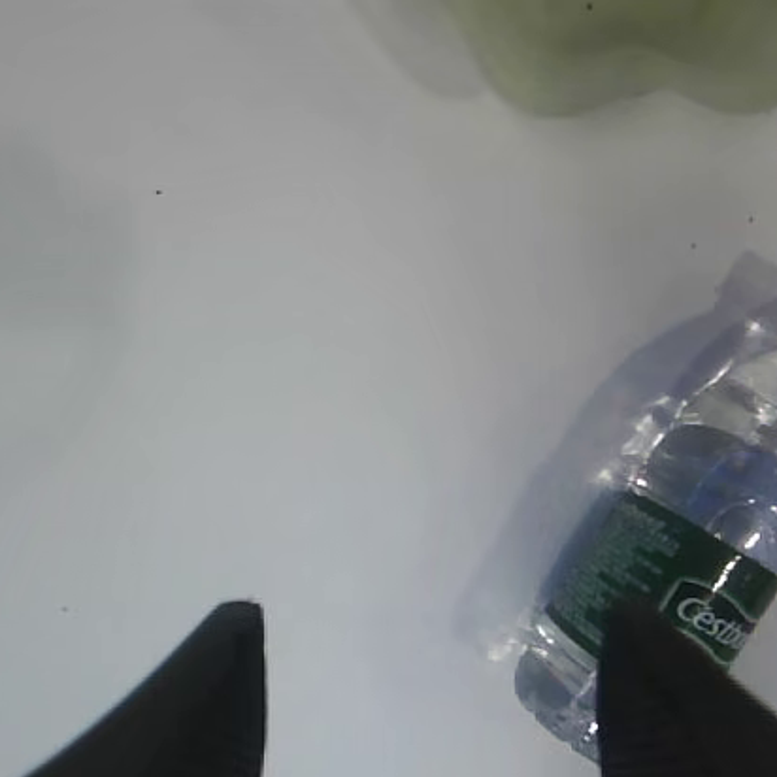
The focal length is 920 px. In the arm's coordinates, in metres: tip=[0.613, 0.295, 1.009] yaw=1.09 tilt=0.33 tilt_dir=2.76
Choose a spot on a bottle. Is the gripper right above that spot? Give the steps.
Bottle: pixel (725, 485)
Going straight down, the gripper lands at: (444, 480)
Error right in the picture ≈ 0.089 m
Error up in the picture ≈ 0.005 m
Picture right, in the arm's axes = (cos(yaw), sin(yaw)) = (cos(1.09), sin(1.09)) = (0.462, 0.887)
Picture up, in the arm's axes = (-sin(yaw), cos(yaw)) = (-0.887, 0.462)
Move = error right × picture right + error up × picture up = 0.089 × (0.462, 0.887) + 0.005 × (-0.887, 0.462) = (0.037, 0.081) m
Goal = tip + move = (0.613, 0.295) + (0.037, 0.081) = (0.650, 0.376) m
Distance to move = √(0.037² + 0.081²) = 0.089 m
Lined up (within 0.02 m)? 0.089 ≥ 0.02, so no
